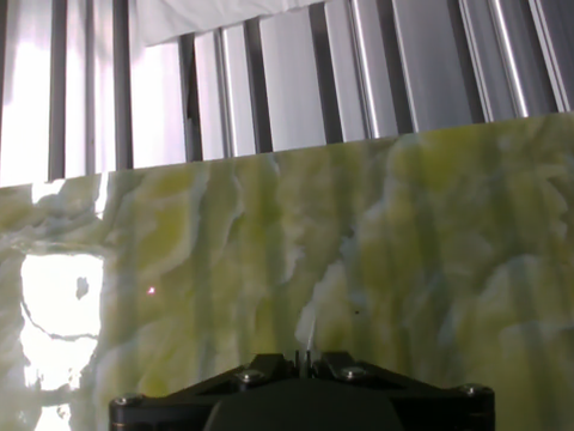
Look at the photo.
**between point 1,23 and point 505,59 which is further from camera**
Point 1,23

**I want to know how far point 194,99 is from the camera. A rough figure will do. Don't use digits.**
Thirty-two centimetres

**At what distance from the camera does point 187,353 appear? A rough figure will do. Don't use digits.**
Twenty-eight centimetres

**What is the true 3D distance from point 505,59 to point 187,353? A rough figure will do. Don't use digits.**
Twenty-three centimetres

